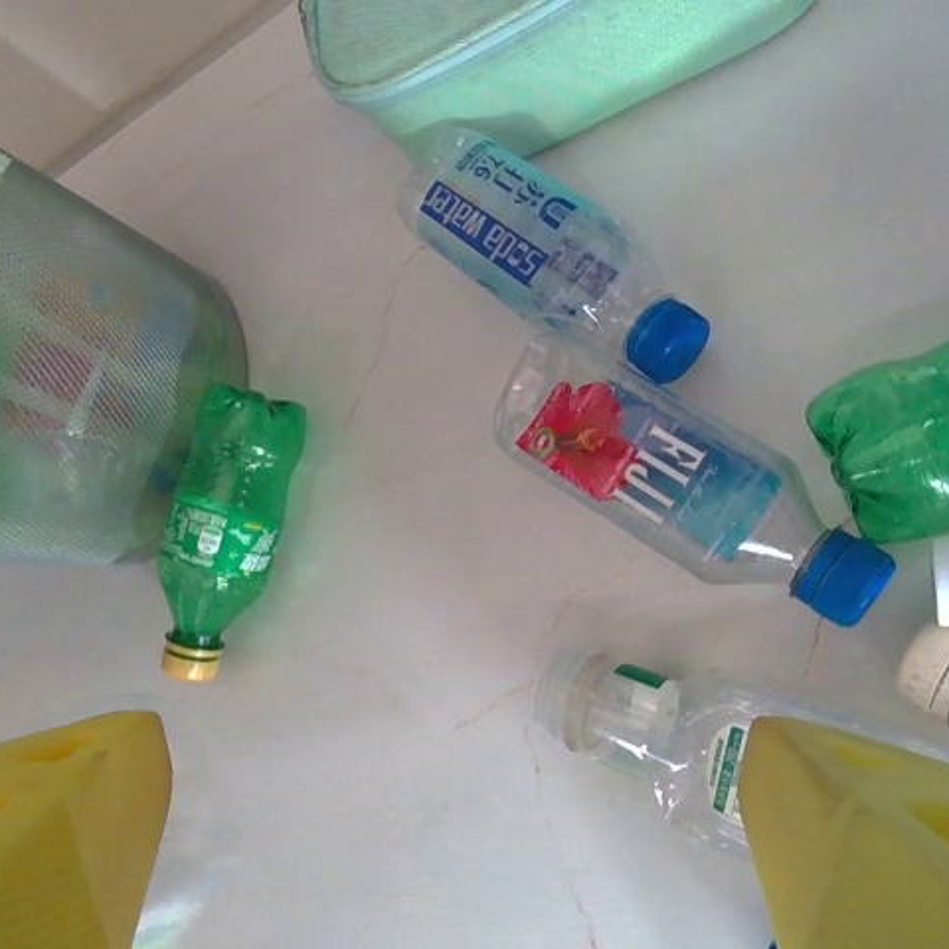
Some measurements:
Suppose a coordinate system puts the small green bottle near (222, 520) at a higher x than the Fiji bottle near (679, 485). Toward which image side, right or left, does x increase? Format: JSON -> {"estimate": "left"}
If you subtract the horizontal image position of the small green bottle near (222, 520) from that of the Fiji bottle near (679, 485), measured from the left edge, is the result positive? Format: JSON -> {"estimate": "yes"}
